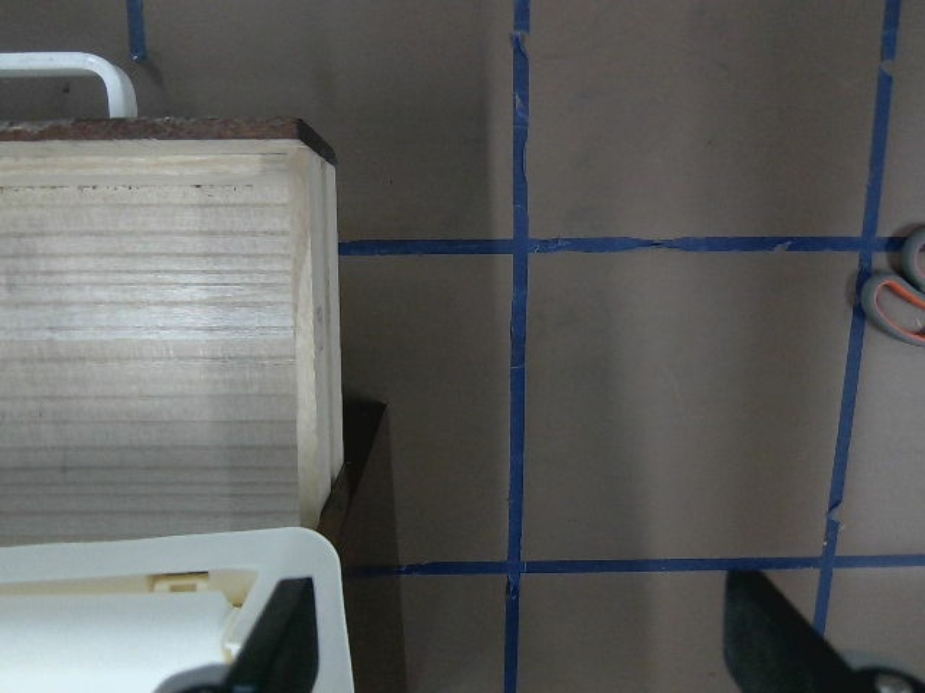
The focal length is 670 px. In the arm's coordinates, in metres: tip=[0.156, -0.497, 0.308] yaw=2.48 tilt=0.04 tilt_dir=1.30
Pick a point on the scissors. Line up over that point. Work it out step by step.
Scissors: at (882, 280)
Going straight down, the gripper lands at: (476, 363)
Error right in the picture: about 0.276 m
Error up in the picture: about 0.051 m
Picture right, in the arm's axes = (cos(yaw), sin(yaw)) = (cos(2.48), sin(2.48)) = (-0.789, 0.614)
Picture up, in the arm's axes = (-sin(yaw), cos(yaw)) = (-0.614, -0.789)
Move = error right * picture right + error up * picture up = 0.276 * (-0.789, 0.614) + 0.051 * (-0.614, -0.789) = (-0.249, 0.129) m
Goal = tip + move = (0.156, -0.497) + (-0.249, 0.129) = (-0.093, -0.368) m
Length of the move = sqrt((-0.249)^2 + 0.129^2) = 0.280 m
Lined up already (within 0.02 m)? 0.280 >= 0.02, so no
